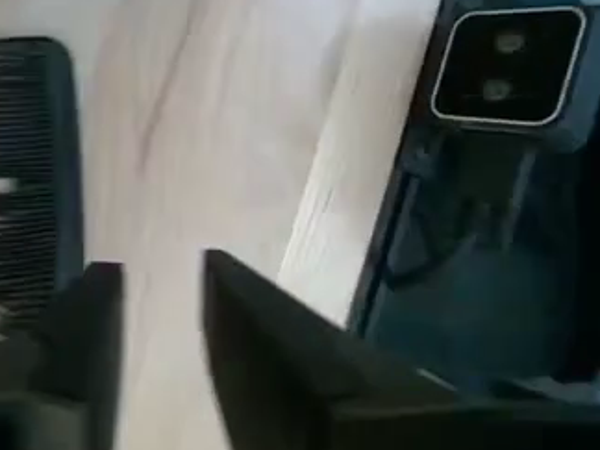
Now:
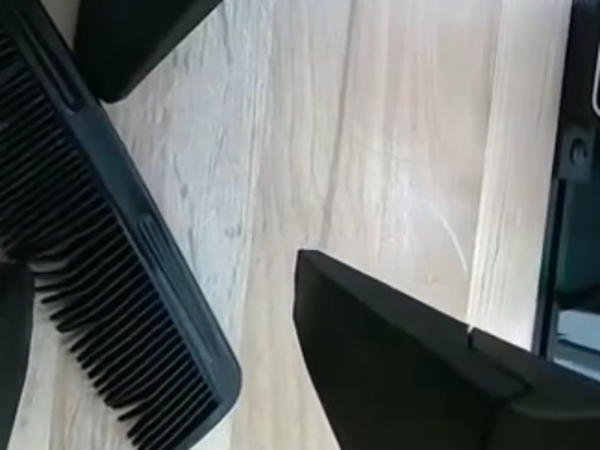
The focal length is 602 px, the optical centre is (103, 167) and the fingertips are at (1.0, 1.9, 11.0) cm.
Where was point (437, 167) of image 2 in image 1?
[273, 114]
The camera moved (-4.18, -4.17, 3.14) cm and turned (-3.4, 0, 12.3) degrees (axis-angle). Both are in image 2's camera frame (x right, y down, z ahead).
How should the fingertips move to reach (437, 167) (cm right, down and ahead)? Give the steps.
Same point in image 1: (273, 114)
Lens distortion: small
Corrected for the turn = (273, 114) rotated by (3.4, 0, -12.3) degrees = (255, 43)
Parallax in x = 255 − 437 = -182 px
Pixels from centre = 255 − 103 = 152 px
Depth = (focal length × move right − pixels from centre × move ahead) / parallax = (602 × (-4.18) − 152 × 3.14) / (-182) = (-2516.36 − 477.28) / (-182) = -2993.64 / (-182) = 16.4 cm
Right of the camera = (x − centre x) × depth / focal length = (437 − 103) × 16.4 / 602 = 9.1 cm
Down from the camera = (y − centre y) × depth / focal length = (167 − 167) × 16.4 / 602 = 0.0 cm
Offset = (right, down, depth) − fingertips = (9.1, 0.0, 16.4) − (1.0, 1.9, 11.0) = (8.1, -1.9, 5.4) cm
Is that point where the fingertips would close? no
